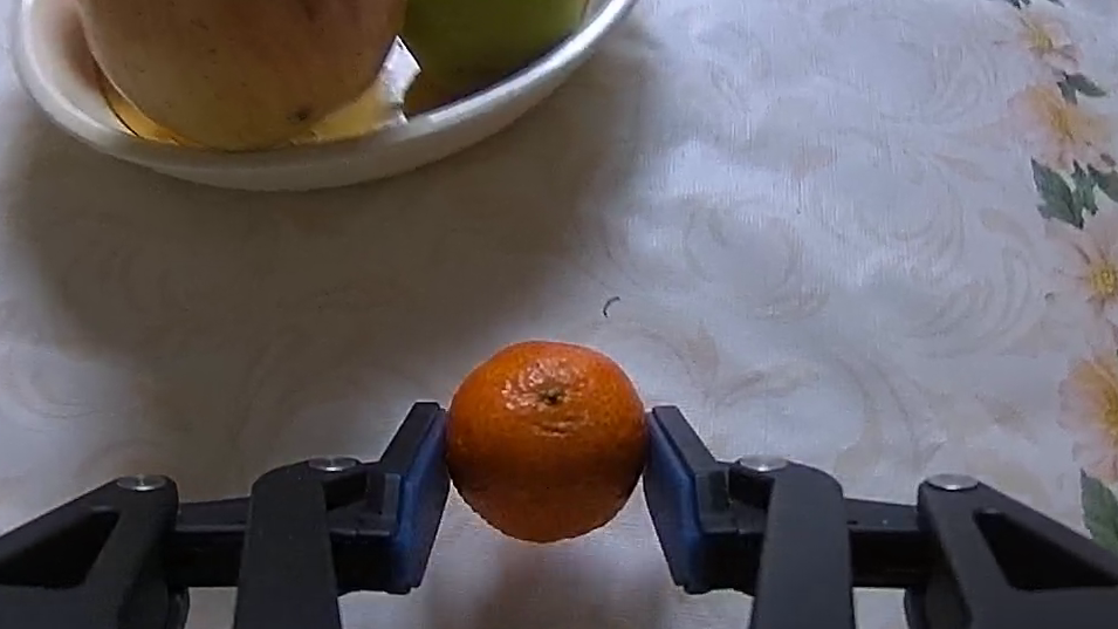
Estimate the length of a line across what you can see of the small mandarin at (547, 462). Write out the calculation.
Physical size ≈ 3.1 cm
Edge pixels: (547, 341), (547, 544)
Apparent size = 544 - 341 = 203 px
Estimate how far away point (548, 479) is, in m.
0.120
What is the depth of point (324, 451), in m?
0.176
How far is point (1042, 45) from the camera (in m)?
0.254
